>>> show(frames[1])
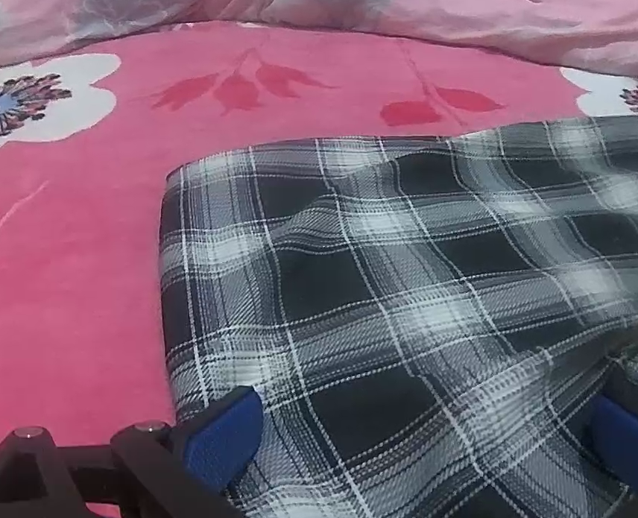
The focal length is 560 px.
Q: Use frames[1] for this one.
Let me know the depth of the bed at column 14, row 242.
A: That's 24.4 centimetres.
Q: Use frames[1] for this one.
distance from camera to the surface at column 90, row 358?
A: I'd estimate 18.6 centimetres.
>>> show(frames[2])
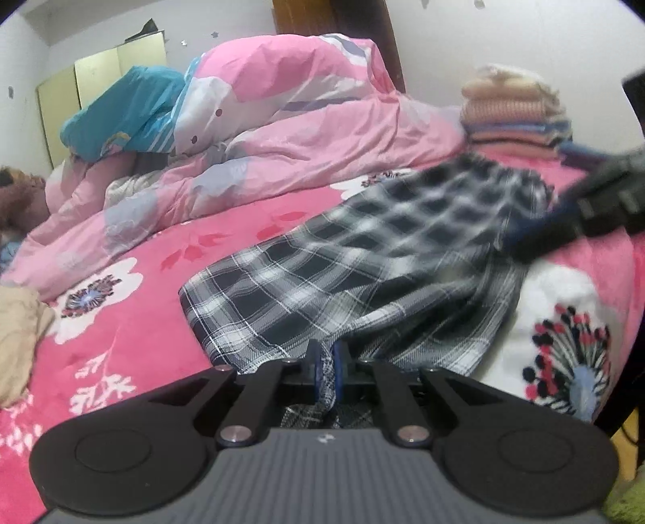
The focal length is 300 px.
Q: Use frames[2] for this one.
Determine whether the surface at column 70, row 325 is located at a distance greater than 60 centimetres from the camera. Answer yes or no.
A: No
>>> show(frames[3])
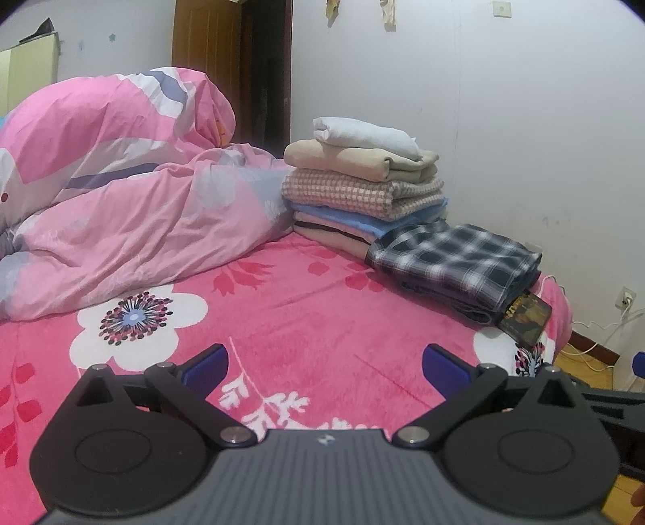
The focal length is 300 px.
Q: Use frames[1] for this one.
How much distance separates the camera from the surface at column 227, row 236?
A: It's about 22.1 centimetres away.
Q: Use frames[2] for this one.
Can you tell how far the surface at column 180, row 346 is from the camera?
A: 24.9 centimetres or so.
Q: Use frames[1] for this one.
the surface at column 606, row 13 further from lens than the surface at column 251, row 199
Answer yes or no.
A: Yes
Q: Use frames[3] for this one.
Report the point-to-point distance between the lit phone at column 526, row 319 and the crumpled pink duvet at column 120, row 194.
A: About 82.9 centimetres.
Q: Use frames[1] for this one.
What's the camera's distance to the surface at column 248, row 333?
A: Approximately 18.0 centimetres.
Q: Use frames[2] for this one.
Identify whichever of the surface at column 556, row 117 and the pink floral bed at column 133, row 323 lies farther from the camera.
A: the surface at column 556, row 117
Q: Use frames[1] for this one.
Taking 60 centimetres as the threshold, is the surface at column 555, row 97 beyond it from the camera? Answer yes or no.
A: No
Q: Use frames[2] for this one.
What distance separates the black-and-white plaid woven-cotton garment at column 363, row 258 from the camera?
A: Roughly 27.4 centimetres.
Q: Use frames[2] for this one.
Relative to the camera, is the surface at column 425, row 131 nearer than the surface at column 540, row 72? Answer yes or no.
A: Yes
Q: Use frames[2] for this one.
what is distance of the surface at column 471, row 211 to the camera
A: The surface at column 471, row 211 sits about 34.6 centimetres away.
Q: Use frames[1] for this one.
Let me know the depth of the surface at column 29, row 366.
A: 18.1 centimetres, roughly.
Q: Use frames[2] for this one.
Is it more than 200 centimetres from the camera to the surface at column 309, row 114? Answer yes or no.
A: No
